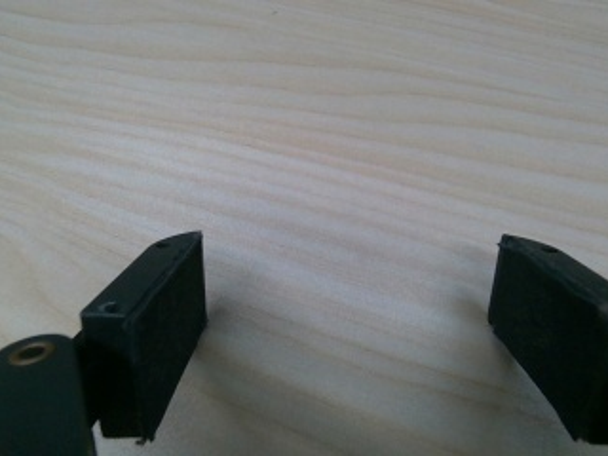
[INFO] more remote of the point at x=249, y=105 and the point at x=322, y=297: The point at x=249, y=105.
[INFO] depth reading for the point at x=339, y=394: 3.7in.
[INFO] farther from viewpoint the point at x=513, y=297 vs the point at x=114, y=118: The point at x=114, y=118.
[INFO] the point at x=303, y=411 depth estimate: 3.6in.
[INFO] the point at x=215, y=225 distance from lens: 4.6in.
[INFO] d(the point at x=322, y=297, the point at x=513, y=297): 1.8in.
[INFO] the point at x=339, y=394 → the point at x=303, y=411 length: 0.4in.
